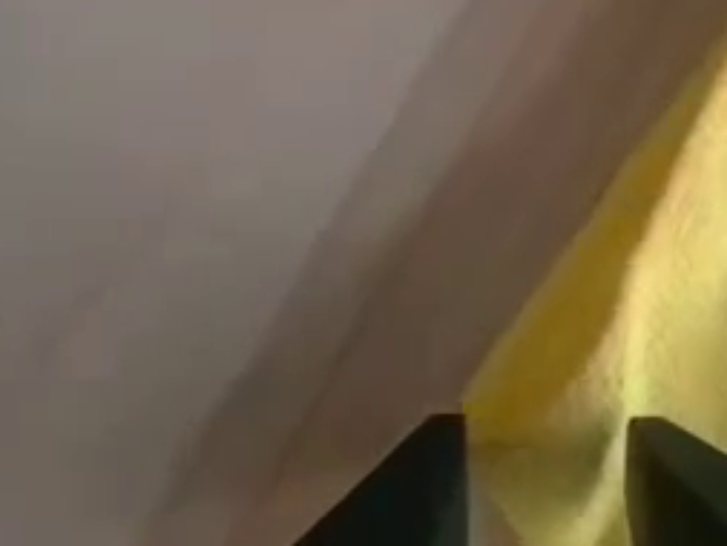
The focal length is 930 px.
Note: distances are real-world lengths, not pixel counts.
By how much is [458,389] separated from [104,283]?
0.140 feet

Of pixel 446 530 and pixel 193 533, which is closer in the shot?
pixel 446 530

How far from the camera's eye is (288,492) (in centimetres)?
10.9

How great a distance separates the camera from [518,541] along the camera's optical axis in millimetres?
113

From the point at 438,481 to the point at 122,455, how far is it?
39mm

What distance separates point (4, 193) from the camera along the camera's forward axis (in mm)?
106

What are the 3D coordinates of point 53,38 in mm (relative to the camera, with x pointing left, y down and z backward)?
(34, -26, -108)

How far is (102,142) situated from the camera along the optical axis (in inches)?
4.27

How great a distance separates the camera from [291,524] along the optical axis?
0.358 feet

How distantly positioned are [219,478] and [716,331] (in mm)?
66

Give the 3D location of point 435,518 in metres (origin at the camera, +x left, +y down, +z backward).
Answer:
(-0.006, 0.020, -0.076)

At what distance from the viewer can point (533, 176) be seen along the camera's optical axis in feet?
0.392

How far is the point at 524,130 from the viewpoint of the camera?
120 mm

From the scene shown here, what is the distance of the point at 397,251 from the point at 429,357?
1.4 cm

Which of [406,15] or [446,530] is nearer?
[446,530]

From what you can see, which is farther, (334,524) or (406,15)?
(406,15)

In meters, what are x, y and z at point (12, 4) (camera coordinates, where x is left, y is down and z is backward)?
(0.038, -0.029, -0.108)

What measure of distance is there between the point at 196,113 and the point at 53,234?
0.068 feet

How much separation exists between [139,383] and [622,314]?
0.058 meters

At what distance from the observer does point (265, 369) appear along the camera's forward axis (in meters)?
0.110

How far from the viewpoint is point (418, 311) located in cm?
11.5
